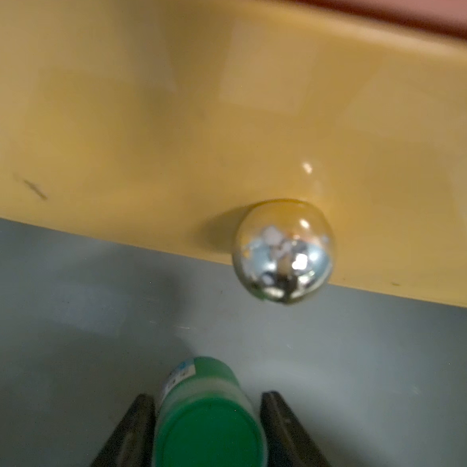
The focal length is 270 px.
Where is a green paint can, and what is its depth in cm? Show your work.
Location: (209, 432)
Edges: (158, 411), (253, 411)
Span in pixels = 253 - 158 = 95 px
Physical span ≈ 2.8 cm
Distance from the camera = focal length × physical span / span in pixels = 270 × 2.8 / 95 = 8.0 cm
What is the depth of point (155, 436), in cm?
7.7
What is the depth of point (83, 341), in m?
0.18
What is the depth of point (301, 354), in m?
0.19
